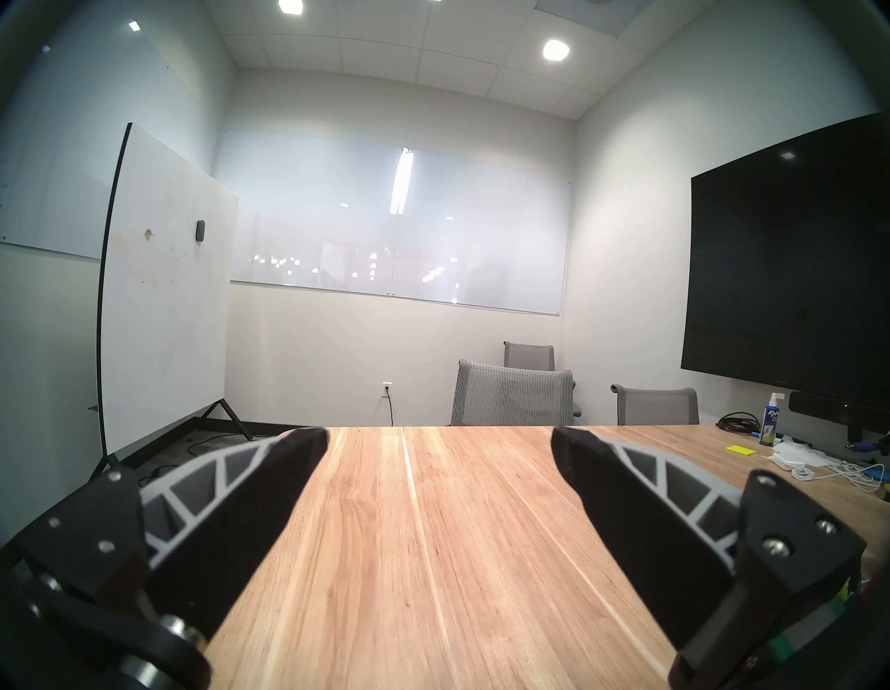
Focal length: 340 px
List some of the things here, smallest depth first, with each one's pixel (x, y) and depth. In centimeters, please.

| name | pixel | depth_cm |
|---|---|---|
| blue spray bottle | [767, 435] | 92.6 |
| gray mesh chair | [635, 407] | 127.0 |
| gray mesh chair | [485, 395] | 130.5 |
| rolling whiteboard | [167, 253] | 159.5 |
| rolling whiteboard | [314, 211] | 259.4 |
| gray mesh chair | [540, 358] | 285.6 |

